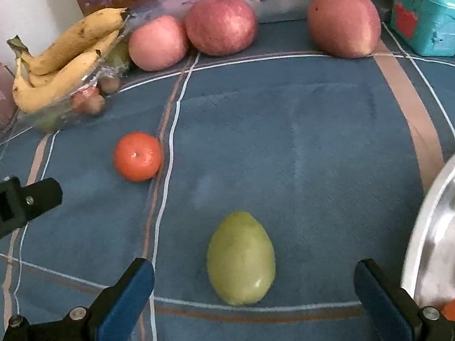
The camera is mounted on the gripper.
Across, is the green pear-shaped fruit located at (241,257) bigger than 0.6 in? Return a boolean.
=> True
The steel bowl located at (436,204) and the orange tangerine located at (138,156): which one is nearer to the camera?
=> steel bowl
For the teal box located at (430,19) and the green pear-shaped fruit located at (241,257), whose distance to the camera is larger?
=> teal box
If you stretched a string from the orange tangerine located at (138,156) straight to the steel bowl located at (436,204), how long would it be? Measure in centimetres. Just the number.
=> 19.8
